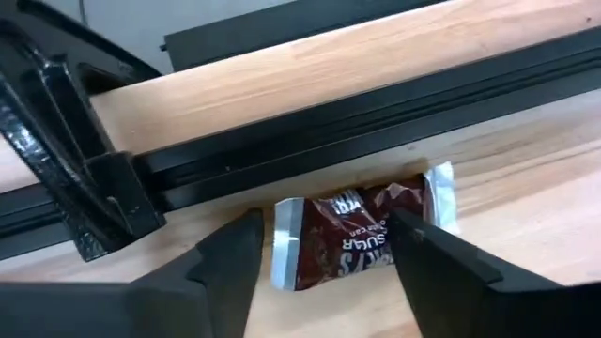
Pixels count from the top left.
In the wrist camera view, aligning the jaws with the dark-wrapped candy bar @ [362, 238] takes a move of 0.4 inches right and 0.1 inches down.
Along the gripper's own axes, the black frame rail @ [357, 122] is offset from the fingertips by 0.2 inches right, 1.5 inches up and 0.3 inches back.
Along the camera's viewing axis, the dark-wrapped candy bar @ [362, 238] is 4.1 inches out.
